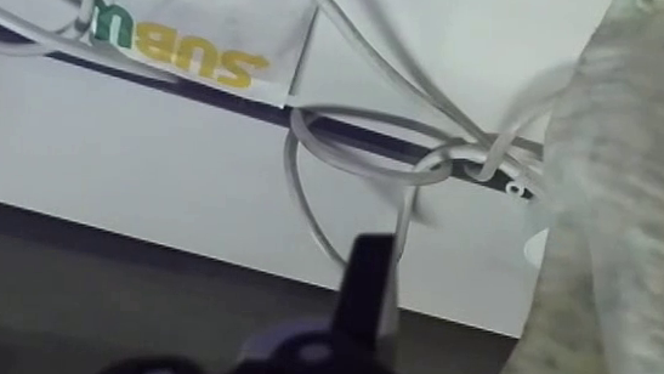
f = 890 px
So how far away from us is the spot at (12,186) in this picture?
0.686m
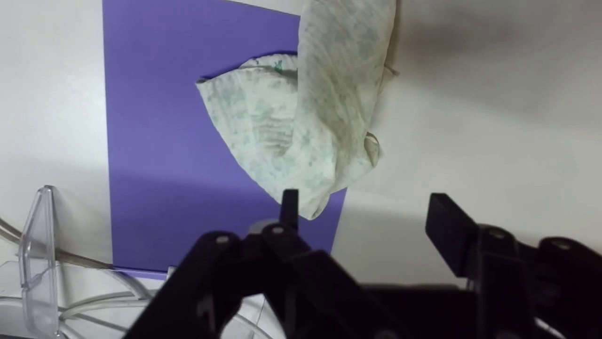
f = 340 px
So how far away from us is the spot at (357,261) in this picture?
0.441m
